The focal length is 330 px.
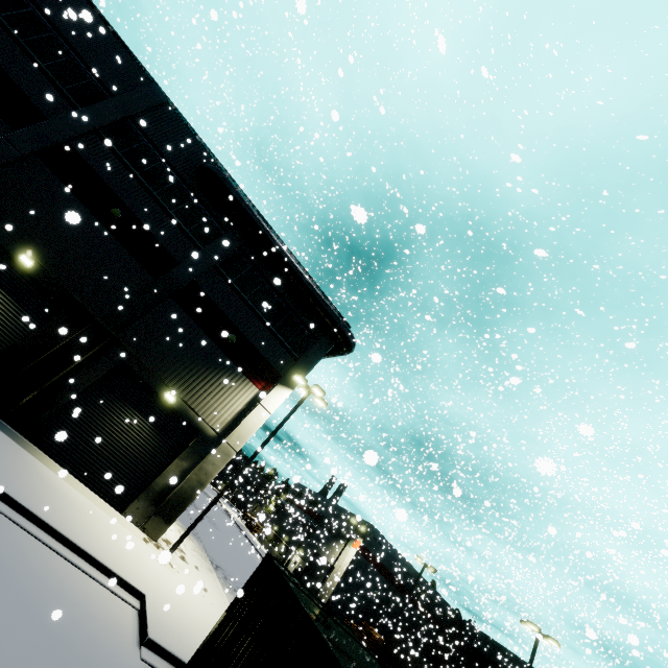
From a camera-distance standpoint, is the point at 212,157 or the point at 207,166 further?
the point at 212,157

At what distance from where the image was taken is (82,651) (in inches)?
267

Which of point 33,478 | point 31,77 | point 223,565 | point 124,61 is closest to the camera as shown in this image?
point 33,478

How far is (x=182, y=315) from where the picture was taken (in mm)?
16797

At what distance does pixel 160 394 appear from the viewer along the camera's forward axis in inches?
623

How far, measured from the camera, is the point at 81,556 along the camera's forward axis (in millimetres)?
9438

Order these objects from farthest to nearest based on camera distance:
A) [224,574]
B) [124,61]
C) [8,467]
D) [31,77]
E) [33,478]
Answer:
1. [224,574]
2. [124,61]
3. [31,77]
4. [33,478]
5. [8,467]

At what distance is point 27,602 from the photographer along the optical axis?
265 inches

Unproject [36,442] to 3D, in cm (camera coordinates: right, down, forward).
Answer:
(-1215, 440, 1362)

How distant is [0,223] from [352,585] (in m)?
46.5

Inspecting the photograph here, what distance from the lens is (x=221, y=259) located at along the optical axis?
18.1m

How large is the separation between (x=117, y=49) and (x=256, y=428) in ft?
67.7

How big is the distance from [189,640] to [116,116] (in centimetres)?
2163

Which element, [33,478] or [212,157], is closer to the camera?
[33,478]

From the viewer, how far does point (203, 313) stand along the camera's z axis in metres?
17.3

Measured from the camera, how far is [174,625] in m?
9.88

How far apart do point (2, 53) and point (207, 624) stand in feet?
80.9

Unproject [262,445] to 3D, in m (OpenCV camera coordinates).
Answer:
(-3.64, 5.66, 17.00)

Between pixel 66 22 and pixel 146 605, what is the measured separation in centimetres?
2466

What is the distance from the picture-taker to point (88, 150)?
51.4ft

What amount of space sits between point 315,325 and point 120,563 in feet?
45.8

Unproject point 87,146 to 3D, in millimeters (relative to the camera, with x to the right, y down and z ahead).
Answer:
(-11582, -8791, 15672)

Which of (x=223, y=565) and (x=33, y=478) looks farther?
(x=223, y=565)
